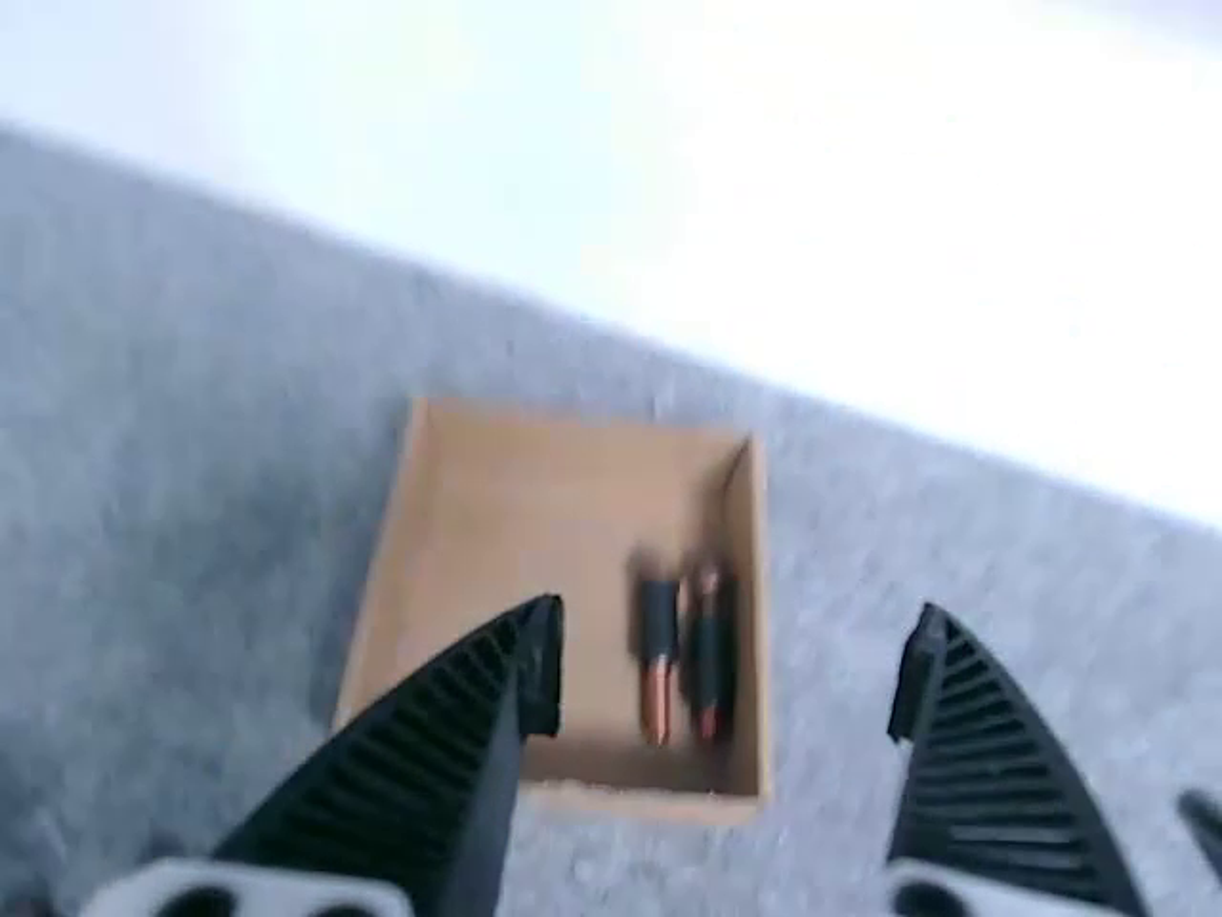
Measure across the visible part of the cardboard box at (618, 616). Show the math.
Physical span ≈ 14.9 cm
Endpoints: (366, 587), (766, 634)
Span in pixels = sqrt((766 - 366)^2 + (634 - 587)^2) = 403 px
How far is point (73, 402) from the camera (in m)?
0.408
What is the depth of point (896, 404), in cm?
43.9
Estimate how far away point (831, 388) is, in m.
0.444
